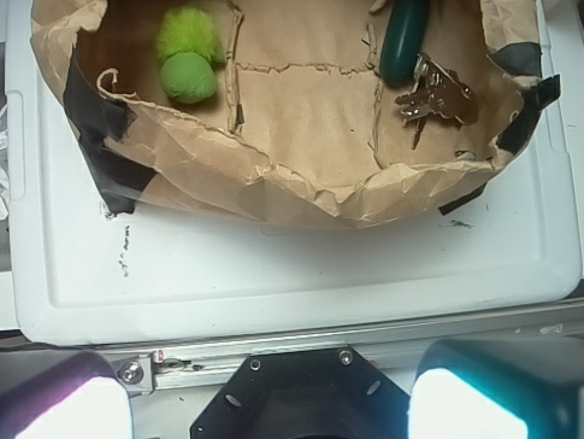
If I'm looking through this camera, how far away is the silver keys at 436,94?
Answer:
11.2 inches
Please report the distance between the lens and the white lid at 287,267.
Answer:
11.1 inches
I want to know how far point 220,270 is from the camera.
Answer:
10.9 inches
